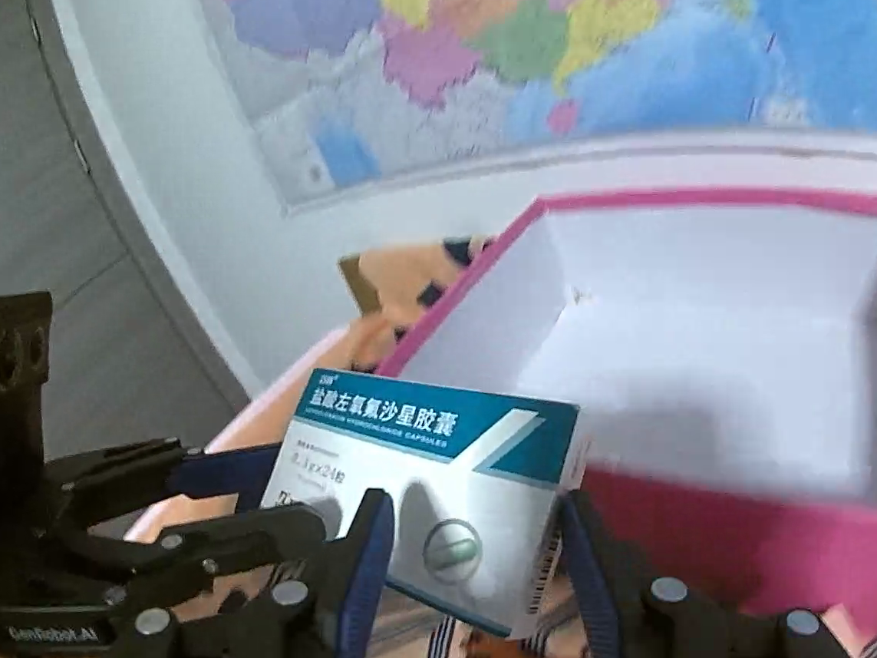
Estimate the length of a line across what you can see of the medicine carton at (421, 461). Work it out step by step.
Actual size ≈ 6.2 cm
Opposite edges: (394, 588), (438, 386)
Size in pixels = √((438 − 394)² + (588 − 386)²) = 207 px
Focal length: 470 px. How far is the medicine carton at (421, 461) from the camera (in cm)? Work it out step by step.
Distance = focal length × actual size ÷ size in pixels = 470 × 6.2 ÷ 207 = 14.1 cm
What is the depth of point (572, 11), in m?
0.279
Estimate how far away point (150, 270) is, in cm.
112.3
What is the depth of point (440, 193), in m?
0.496
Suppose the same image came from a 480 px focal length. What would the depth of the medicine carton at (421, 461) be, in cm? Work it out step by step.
Distance = focal length × actual size ÷ size in pixels = 480 × 6.2 ÷ 207 = 14.4 cm
